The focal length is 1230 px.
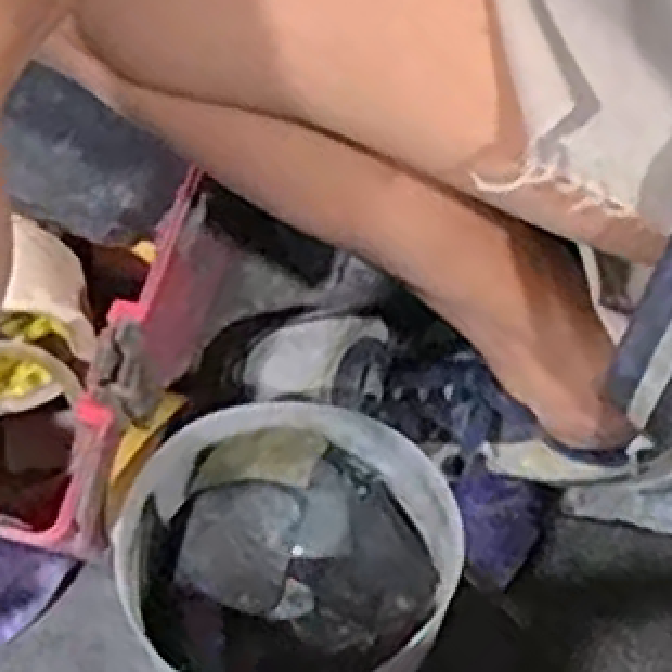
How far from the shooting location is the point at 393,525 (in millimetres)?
665

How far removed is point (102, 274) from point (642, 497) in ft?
1.038

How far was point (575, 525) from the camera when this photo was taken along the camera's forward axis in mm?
679

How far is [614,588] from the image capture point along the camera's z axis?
2.168 feet

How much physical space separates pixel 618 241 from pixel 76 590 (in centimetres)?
36.1

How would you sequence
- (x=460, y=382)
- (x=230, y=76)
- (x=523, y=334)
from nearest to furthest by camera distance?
1. (x=230, y=76)
2. (x=523, y=334)
3. (x=460, y=382)

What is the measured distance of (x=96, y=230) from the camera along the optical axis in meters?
0.632

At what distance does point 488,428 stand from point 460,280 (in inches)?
4.09

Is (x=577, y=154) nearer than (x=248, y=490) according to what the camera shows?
Yes

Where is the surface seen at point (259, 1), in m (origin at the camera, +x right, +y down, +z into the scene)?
(-0.025, -0.108, 0.400)

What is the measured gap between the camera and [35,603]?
0.666 metres

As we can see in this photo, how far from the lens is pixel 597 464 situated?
24.53 inches

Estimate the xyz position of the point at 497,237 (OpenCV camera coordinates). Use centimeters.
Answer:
(7.0, -4.3, 52.9)

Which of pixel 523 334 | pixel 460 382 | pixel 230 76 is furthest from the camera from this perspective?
pixel 460 382

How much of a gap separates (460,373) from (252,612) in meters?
0.164

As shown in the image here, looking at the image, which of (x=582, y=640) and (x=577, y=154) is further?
(x=582, y=640)

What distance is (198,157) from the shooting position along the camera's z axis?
0.473m

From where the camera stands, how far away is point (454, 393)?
63.3 centimetres

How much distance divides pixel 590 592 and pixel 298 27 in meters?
0.377

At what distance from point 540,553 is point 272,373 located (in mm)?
177

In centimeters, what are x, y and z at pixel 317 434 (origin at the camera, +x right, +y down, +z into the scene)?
(-1.0, 5.2, 65.0)

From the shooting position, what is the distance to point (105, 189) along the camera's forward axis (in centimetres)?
63.4
